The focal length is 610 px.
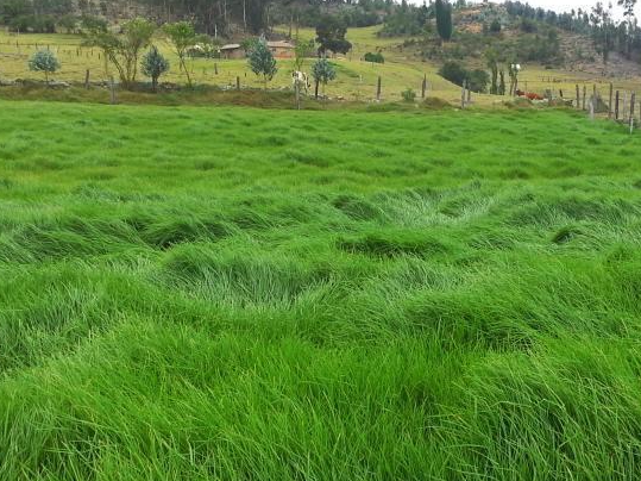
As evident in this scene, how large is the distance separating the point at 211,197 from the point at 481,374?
6840 millimetres

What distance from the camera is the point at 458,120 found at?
26.9 m

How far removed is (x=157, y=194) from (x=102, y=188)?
51.3 inches

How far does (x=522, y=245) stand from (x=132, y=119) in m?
20.7

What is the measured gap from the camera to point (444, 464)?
169 cm

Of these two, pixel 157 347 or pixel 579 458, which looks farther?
pixel 157 347

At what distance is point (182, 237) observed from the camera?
6363 millimetres

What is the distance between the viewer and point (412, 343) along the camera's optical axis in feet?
8.95

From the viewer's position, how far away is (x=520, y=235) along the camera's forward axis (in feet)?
19.2

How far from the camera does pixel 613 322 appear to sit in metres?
2.82

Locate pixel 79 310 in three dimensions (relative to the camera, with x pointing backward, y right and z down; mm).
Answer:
(-3445, -1276, 373)

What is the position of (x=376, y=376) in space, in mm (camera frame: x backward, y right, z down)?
(-2272, 212, 506)

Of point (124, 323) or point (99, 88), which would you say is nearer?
point (124, 323)

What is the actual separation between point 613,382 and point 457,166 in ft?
40.0

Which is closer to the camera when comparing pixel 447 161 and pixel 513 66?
pixel 447 161

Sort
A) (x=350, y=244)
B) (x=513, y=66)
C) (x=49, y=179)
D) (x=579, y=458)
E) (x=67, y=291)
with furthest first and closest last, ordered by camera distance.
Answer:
(x=513, y=66) → (x=49, y=179) → (x=350, y=244) → (x=67, y=291) → (x=579, y=458)

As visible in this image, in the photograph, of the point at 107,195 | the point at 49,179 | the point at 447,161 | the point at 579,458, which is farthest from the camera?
the point at 447,161

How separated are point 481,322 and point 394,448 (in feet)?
4.46

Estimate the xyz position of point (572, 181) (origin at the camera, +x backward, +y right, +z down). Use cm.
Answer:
(-1046, 446, -104)

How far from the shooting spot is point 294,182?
37.7ft

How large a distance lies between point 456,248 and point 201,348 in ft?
10.0

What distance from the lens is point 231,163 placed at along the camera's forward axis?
13928mm

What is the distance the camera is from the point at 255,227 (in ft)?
22.4
